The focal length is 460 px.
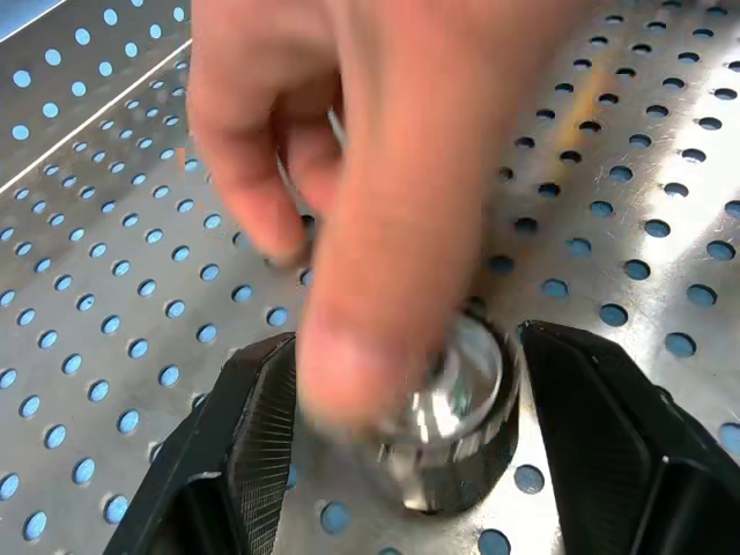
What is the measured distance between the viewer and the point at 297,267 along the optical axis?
152mm

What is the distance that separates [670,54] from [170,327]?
21.3cm

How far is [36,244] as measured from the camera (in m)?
0.182

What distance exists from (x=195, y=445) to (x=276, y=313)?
0.081 metres

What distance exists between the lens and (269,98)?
9.6 centimetres

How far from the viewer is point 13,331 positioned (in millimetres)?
159

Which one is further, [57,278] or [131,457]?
[57,278]

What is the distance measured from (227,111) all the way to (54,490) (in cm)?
11.3

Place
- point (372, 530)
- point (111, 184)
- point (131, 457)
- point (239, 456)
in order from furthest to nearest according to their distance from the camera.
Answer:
1. point (111, 184)
2. point (131, 457)
3. point (372, 530)
4. point (239, 456)

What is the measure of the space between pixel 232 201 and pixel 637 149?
13.4 centimetres

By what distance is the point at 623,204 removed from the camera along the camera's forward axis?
142mm

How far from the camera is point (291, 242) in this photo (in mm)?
127

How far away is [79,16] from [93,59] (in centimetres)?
1.8

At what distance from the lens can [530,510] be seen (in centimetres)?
9.7

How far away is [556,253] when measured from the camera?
0.446 feet

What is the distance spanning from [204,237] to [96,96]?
4.83 inches

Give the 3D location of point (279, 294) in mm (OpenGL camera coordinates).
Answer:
(-29, -4, -147)

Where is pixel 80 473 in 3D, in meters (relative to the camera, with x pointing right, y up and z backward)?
(-0.081, -0.054, -0.126)

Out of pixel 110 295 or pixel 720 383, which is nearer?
pixel 720 383

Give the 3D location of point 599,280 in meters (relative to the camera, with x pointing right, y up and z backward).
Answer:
(0.065, 0.001, -0.129)

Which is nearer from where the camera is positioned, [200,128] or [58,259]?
[200,128]

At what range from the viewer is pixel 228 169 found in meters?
0.117

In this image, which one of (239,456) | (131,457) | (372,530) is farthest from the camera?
(131,457)
